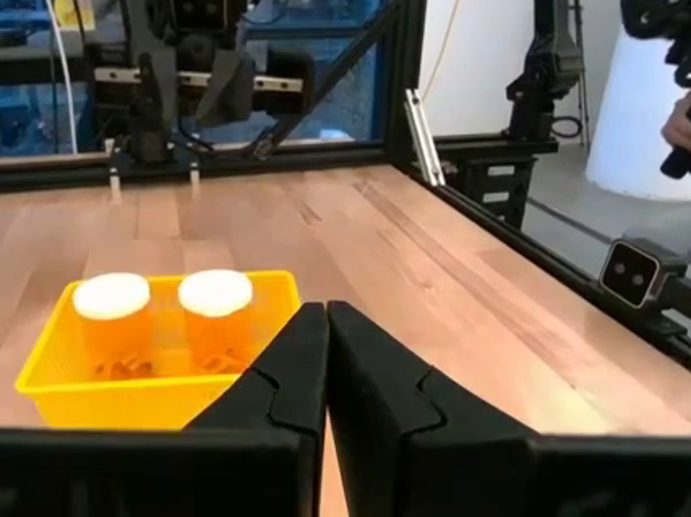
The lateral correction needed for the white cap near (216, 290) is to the left.
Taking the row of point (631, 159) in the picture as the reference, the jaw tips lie below it.
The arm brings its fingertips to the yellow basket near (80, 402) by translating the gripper 10.8 centimeters left, 11.3 centimeters down and 11.7 centimeters forward.
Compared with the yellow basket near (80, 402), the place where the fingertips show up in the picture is higher.
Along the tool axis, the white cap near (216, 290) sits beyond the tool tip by 18.9 centimeters.
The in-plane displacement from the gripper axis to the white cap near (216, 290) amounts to 4.8 centimeters left and 8.7 centimeters down.
